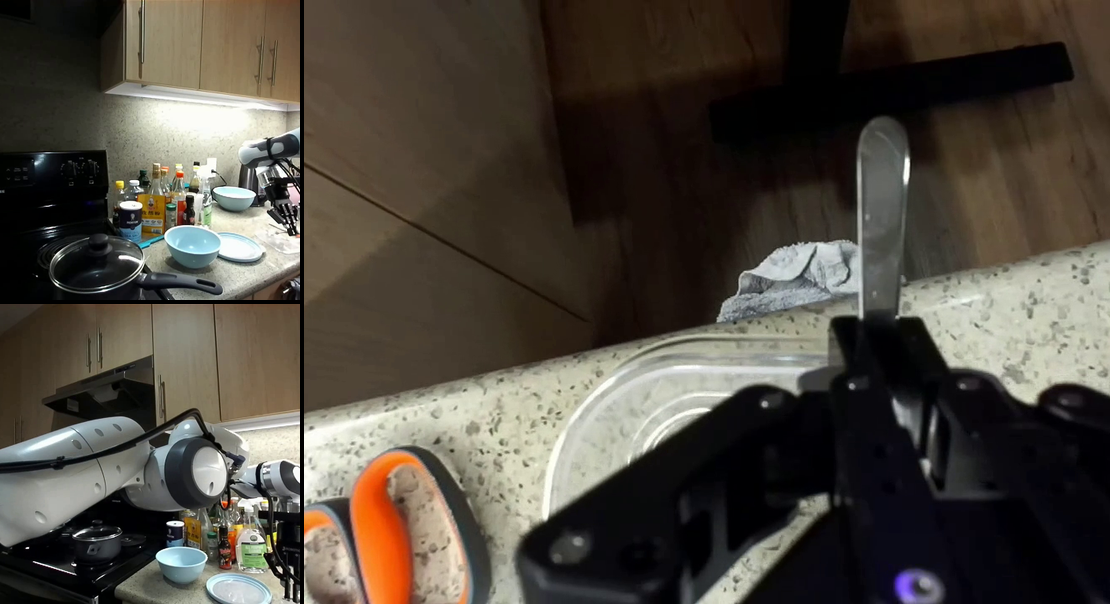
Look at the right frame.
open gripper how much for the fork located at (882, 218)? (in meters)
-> 0.012 m
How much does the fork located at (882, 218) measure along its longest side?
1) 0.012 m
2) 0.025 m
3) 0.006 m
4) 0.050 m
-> 4
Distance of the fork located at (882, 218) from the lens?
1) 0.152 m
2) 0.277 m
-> 1
